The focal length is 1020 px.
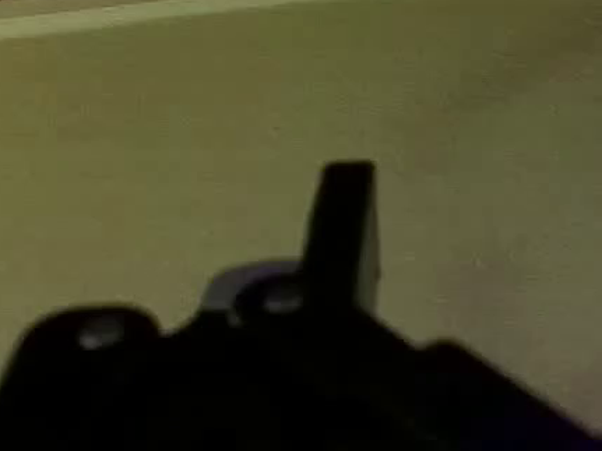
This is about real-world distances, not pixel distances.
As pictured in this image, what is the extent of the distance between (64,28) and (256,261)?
26.80 inches

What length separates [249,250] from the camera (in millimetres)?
818

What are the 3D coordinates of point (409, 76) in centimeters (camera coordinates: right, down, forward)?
(11.3, -15.5, 105.4)

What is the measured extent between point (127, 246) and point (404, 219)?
0.731 ft

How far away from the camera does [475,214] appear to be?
2.631ft

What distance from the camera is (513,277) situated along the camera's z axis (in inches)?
28.39

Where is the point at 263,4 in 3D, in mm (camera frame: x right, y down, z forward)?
(-48, -284, 1319)

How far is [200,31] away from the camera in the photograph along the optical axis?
1.272 metres

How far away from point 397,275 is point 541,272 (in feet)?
0.343

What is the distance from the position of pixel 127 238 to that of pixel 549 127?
0.376 m

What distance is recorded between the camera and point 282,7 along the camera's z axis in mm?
1297

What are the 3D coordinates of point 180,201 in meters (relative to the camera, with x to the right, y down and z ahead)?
(-0.100, -0.022, 0.906)

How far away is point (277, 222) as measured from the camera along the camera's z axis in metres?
0.844

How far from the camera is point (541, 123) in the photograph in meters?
0.914

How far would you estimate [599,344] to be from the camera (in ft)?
2.117

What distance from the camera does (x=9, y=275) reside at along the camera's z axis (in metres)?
0.855
